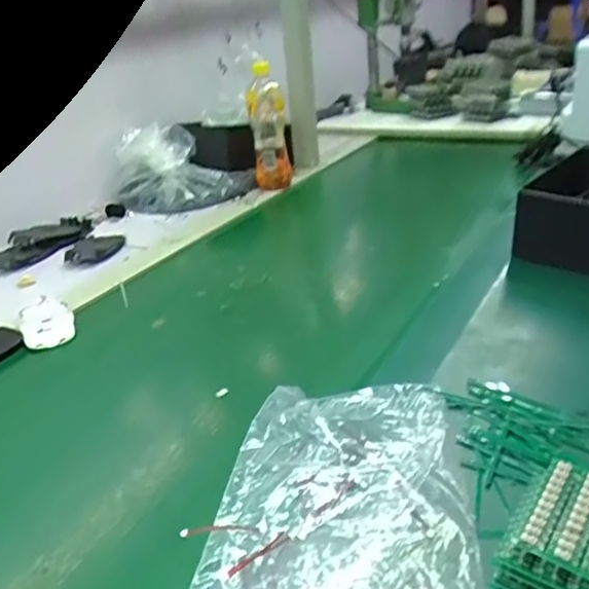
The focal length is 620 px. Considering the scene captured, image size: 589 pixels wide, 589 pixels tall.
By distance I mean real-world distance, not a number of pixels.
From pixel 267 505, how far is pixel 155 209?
0.756 metres

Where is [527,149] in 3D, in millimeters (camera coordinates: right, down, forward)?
(412, -256, 1099)

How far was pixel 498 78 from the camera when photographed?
1484 millimetres

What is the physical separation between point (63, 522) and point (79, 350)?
0.185m

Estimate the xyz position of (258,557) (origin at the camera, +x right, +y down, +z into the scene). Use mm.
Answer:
(-23, 168, 396)

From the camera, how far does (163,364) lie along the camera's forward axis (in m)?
0.713

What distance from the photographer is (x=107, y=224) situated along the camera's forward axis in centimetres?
106.9

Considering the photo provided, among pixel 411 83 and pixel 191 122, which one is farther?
pixel 411 83

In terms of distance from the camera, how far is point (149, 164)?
113.2 centimetres

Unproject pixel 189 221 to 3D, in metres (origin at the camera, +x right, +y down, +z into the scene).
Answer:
(-0.176, -0.122, 1.040)

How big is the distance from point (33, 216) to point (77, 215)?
7.2cm

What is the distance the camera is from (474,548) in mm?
393

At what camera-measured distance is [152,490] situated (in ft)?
1.551

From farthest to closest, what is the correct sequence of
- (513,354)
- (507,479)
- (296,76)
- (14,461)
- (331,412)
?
(296,76), (14,461), (513,354), (331,412), (507,479)

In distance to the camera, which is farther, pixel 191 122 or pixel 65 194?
pixel 191 122

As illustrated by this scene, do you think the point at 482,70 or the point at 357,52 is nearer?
the point at 482,70

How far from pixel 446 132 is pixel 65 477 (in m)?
1.105

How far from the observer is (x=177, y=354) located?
72.5 cm

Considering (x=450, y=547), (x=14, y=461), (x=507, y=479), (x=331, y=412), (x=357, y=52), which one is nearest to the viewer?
(x=450, y=547)

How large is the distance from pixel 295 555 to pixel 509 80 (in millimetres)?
1337

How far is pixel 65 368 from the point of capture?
0.694 meters

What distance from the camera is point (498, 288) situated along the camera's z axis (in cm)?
70.3

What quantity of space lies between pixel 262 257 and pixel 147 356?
0.555 metres
